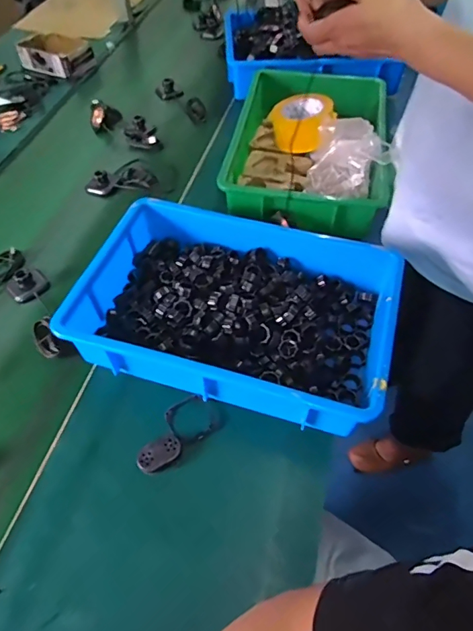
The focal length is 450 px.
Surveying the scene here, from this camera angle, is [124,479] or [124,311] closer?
[124,479]

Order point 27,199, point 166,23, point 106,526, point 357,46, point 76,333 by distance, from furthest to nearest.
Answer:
1. point 166,23
2. point 27,199
3. point 76,333
4. point 106,526
5. point 357,46

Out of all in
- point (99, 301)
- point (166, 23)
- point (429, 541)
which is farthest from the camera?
point (166, 23)

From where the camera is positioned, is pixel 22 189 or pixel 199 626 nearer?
pixel 199 626

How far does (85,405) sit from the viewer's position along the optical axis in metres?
0.60

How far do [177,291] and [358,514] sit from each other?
2.980ft

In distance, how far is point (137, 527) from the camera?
1.693 feet

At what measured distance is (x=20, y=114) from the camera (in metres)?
1.05

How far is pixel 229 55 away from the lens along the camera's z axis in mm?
1026

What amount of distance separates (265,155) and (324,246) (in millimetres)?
298

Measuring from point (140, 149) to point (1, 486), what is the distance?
714mm

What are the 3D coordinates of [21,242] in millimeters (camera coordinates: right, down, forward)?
(-384, -130, 808)

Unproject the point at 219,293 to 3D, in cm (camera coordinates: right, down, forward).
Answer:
(-2.4, -3.1, 63.6)

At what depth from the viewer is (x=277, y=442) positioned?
0.59m

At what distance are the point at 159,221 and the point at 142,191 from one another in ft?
0.58

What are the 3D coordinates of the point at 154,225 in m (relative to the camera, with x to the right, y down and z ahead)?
(-0.135, -0.148, 0.744)

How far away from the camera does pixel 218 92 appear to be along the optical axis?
3.650 feet

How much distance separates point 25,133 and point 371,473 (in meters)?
1.23

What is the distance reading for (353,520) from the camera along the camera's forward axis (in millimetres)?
1207

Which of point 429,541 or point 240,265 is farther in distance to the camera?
point 429,541

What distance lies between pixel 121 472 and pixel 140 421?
66 mm

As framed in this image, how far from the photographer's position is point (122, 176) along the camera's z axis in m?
0.91

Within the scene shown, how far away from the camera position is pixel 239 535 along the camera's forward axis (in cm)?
53.1
